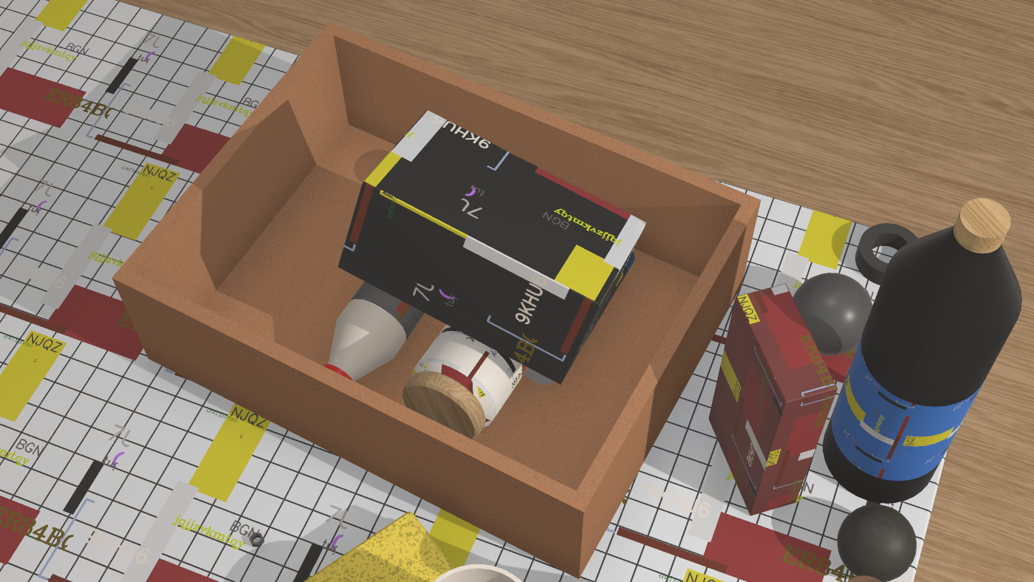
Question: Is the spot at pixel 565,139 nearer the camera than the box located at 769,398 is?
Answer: no

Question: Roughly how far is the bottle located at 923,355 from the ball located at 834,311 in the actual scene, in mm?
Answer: 200

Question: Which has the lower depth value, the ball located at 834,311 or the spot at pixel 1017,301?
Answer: spot at pixel 1017,301

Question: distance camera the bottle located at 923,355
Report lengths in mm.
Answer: 905

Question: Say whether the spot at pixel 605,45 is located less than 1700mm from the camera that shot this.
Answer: no

